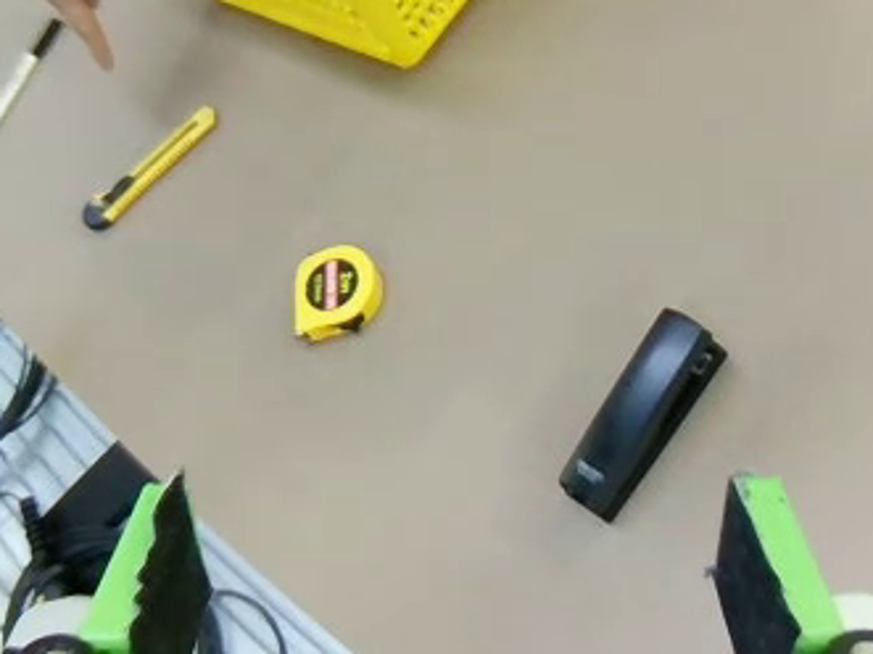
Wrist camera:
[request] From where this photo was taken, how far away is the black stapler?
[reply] 19.3 inches
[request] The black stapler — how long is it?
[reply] 4.5 inches
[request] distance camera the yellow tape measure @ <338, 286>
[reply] 24.9 inches
